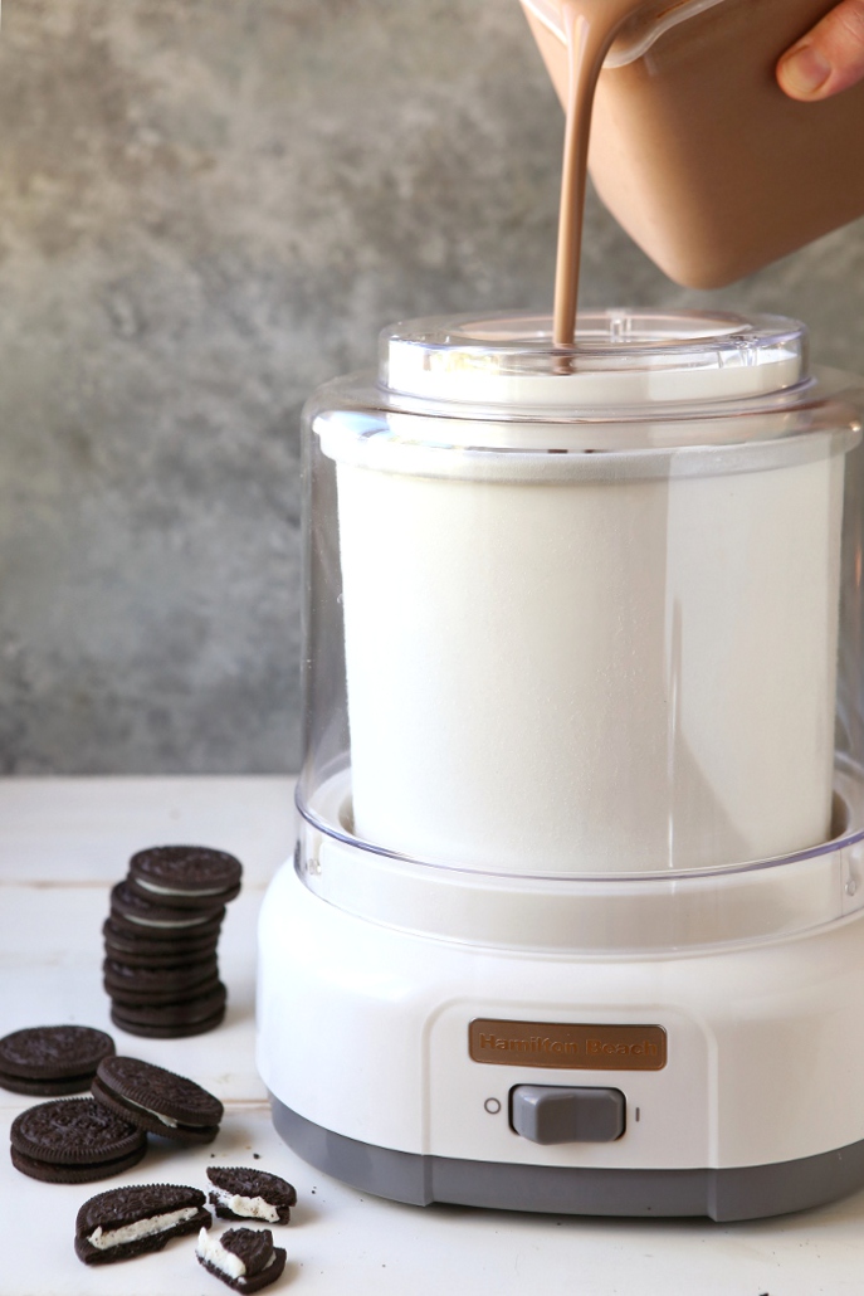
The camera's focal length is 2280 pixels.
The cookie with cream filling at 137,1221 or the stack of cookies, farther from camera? stack of cookies
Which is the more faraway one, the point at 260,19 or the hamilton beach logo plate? point at 260,19
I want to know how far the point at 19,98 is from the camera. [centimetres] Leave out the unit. 115.7
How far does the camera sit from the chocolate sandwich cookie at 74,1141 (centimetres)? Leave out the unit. 78.9
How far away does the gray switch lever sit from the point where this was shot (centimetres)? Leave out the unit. 73.7
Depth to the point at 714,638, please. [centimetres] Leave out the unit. 74.1
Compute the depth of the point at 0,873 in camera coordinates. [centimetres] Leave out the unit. 106.2
